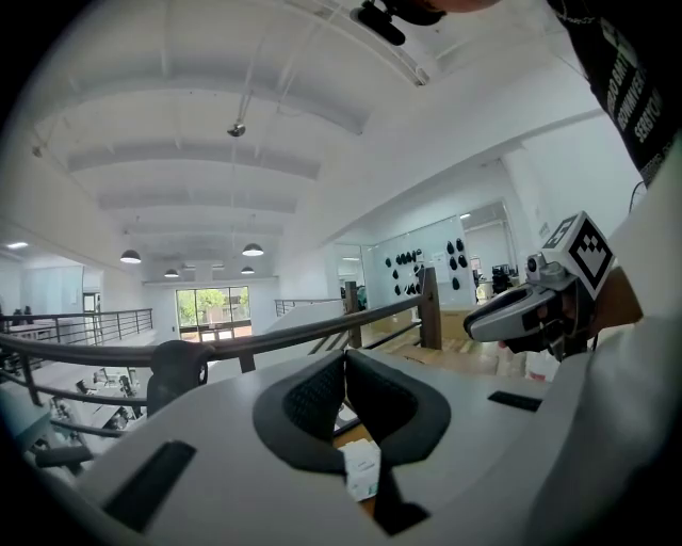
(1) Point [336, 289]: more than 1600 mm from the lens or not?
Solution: Yes.
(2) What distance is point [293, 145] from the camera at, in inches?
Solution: 91.5 in, roughly.
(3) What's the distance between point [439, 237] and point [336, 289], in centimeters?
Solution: Close to 252.2 cm.
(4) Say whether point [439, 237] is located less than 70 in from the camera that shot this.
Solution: No.
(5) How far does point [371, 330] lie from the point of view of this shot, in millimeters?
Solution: Point [371, 330] sits about 3903 mm away.
